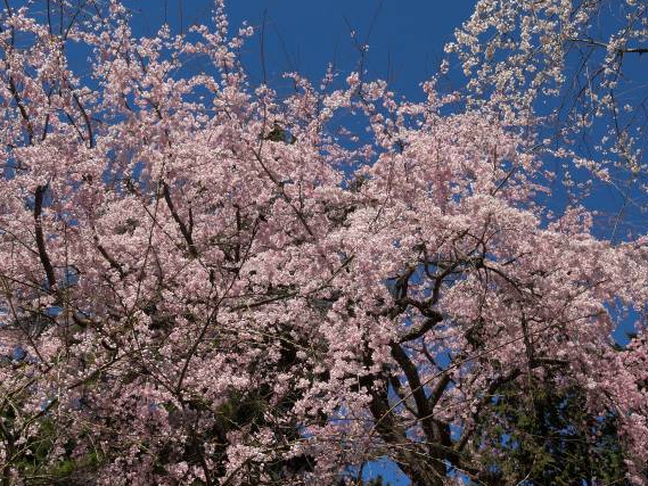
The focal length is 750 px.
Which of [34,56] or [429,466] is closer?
[429,466]

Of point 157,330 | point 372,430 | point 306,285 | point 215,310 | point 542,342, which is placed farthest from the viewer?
point 542,342

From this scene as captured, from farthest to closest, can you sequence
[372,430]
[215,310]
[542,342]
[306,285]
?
[542,342] → [306,285] → [372,430] → [215,310]

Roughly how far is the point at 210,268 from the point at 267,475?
5.69ft

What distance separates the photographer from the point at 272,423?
5394 mm

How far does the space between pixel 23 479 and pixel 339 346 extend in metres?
3.45

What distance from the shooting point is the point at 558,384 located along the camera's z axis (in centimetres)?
777

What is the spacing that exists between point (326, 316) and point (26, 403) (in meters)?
2.86

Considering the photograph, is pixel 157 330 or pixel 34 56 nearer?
pixel 157 330

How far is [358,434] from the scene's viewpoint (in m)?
4.89

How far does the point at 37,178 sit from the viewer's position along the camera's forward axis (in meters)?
5.77

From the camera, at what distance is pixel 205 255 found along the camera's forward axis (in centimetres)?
618

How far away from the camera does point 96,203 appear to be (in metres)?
6.12

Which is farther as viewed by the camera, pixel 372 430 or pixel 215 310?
pixel 372 430

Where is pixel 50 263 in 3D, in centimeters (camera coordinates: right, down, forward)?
(-216, 16, 588)

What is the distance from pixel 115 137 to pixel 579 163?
178 inches

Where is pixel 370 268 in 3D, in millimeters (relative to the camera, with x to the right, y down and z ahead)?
(384, 208, 6152)

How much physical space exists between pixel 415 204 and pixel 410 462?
9.50ft

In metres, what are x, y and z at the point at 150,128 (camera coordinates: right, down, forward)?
(-1.57, -1.04, 6.79)

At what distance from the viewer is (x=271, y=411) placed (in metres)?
5.47

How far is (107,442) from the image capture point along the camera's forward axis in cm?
421

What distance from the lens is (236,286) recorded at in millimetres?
5769

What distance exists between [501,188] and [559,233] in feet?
2.52
